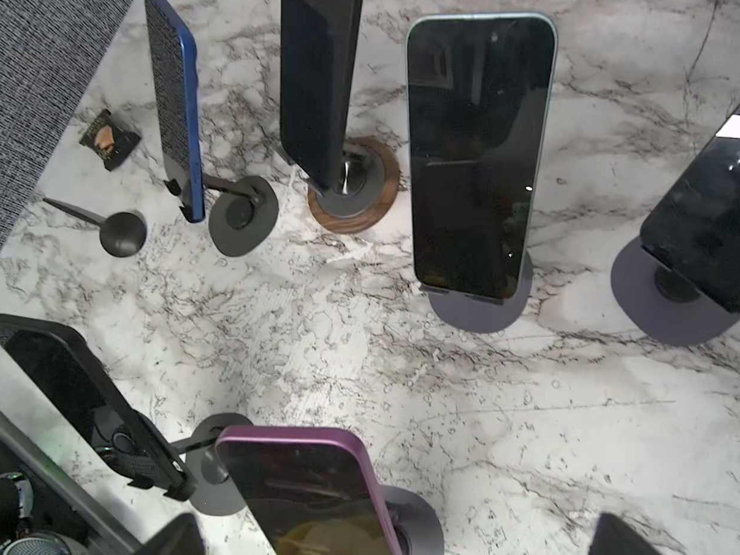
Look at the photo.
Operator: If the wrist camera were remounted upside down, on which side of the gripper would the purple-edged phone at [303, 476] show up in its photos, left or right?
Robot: right
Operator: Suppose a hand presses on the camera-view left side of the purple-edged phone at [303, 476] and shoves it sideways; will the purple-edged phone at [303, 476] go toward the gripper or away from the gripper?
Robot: toward the gripper
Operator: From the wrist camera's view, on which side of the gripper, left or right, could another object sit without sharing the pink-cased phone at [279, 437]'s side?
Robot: right
